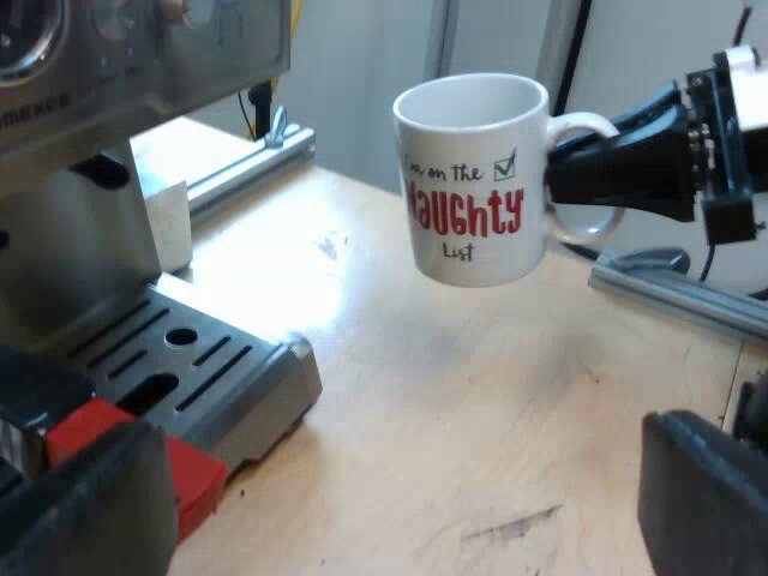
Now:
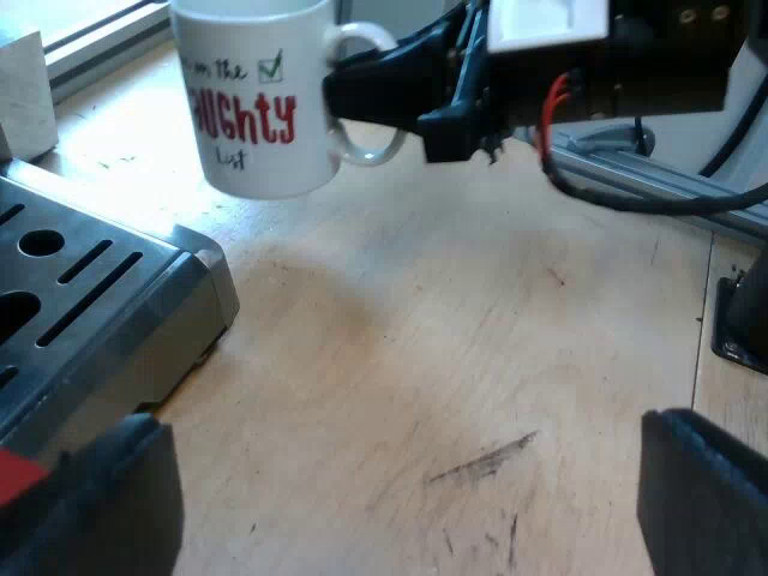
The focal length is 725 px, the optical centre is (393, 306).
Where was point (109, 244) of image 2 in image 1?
[229, 339]
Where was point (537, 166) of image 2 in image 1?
[581, 280]
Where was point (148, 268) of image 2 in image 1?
[256, 357]
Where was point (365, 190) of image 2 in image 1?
[431, 298]
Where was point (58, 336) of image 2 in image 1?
[190, 405]
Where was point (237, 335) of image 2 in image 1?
[319, 411]
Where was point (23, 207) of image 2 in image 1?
[168, 310]
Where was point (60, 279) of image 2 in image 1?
[194, 363]
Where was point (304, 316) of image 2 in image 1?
[373, 400]
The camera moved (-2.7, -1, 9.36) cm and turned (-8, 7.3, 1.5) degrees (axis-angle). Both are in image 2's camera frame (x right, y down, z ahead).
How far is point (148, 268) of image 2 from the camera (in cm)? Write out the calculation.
Same point in image 1: (256, 357)
Lens distortion: small
Without the rotation = (256, 357) rotated by (8, -7.3, -1.5) degrees = (157, 260)
Parallax in x = 157 - 148 = 9 px, too small to triangulate
Depth by eye ≈ 32.9 cm
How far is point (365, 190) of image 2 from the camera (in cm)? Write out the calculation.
Same point in image 1: (431, 298)
Lens distortion: small
Without the rotation = (431, 298) rotated by (8, -7.3, -1.5) degrees = (337, 196)
Parallax in x = 337 - 365 = -28 px
Pixels from centre = 337 - 393 = -56 px
Depth = (focal length · move right - pixels from centre · move ahead) / parallax = (725 · (-2.7) - (-56) · 9.36) / (-28) = (-1957.5 - (-524.16)) / (-28) = -1433.34 / (-28) = 51.2 cm
